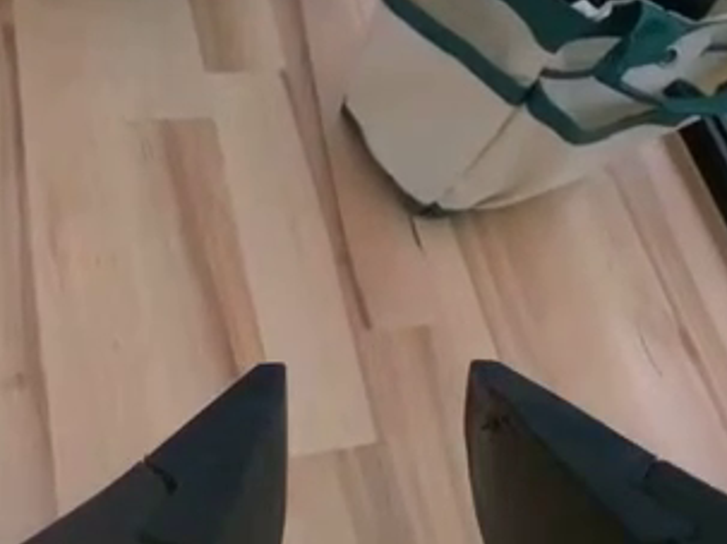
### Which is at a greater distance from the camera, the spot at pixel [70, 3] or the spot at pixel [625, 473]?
The spot at pixel [70, 3].

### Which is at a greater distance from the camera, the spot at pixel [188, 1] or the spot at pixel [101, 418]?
The spot at pixel [188, 1].

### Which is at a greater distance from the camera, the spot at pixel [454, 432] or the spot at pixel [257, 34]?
The spot at pixel [257, 34].

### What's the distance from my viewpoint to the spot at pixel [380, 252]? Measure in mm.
About 388 mm.

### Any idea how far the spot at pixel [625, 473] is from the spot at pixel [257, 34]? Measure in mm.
About 392 mm.

